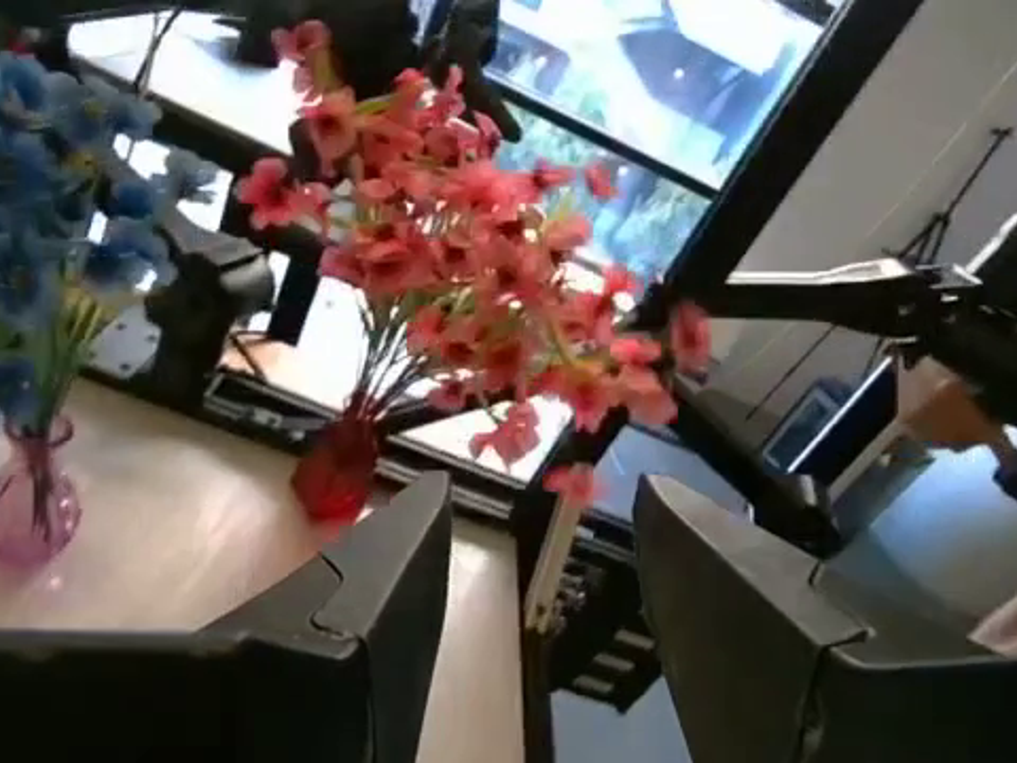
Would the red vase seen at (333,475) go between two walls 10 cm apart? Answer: Yes
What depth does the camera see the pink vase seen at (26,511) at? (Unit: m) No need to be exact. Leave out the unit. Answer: 0.44
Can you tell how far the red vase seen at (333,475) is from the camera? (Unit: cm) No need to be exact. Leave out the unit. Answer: 60
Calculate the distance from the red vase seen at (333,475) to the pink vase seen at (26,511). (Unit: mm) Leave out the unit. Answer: 233
